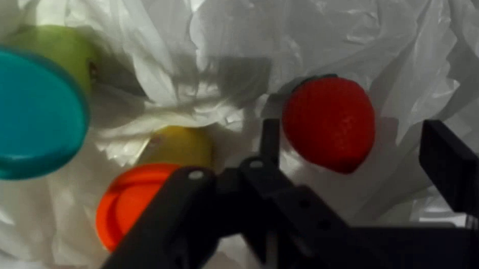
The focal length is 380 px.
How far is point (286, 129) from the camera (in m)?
0.179
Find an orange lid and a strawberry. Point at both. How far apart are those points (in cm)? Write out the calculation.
Orange lid: pixel (132, 181), depth: about 14.7 cm
Strawberry: pixel (328, 117), depth: about 16.8 cm
Gap in the image plane: about 8.2 cm
Depth gap = 16.8 - 14.7 = 2.1 cm
Straight-line distance = sqrt(gap in the image plane^2 + depth gap^2) = sqrt(8.2^2 + 2.1^2) = 8.5 cm
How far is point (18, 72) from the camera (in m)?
0.127
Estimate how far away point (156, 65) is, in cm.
17.5
